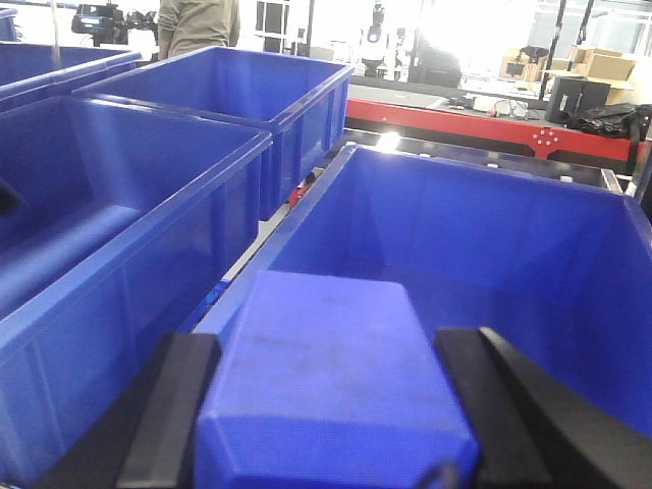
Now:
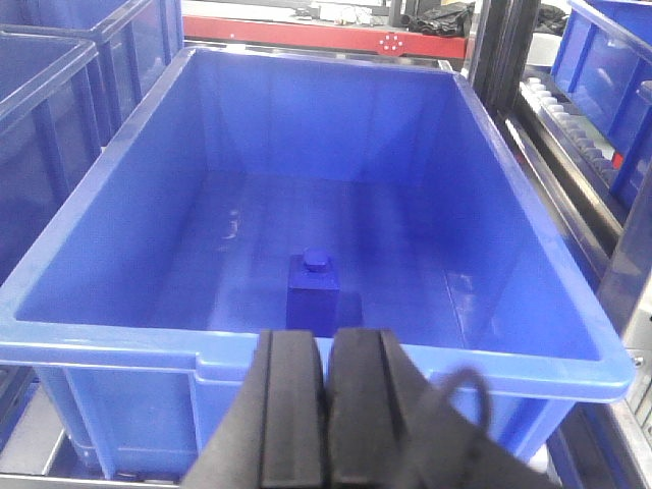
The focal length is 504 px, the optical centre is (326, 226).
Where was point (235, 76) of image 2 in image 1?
[390, 175]
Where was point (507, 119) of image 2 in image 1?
out of view
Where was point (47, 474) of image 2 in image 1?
out of view
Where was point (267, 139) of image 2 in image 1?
[411, 235]
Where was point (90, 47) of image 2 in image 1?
[267, 137]
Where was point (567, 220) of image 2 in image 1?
out of view
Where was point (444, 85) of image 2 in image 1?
[612, 207]
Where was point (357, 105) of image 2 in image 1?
[509, 215]
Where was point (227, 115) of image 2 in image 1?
[376, 208]
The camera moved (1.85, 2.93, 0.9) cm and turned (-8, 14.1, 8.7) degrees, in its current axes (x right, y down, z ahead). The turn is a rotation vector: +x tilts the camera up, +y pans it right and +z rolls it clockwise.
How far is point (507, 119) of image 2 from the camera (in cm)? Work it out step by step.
Same point in image 1: out of view, so can't triangulate
Depth by eye: about 92.1 cm
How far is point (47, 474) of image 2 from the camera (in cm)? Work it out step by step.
Same point in image 1: out of view, so can't triangulate
Depth by eye: about 34.4 cm
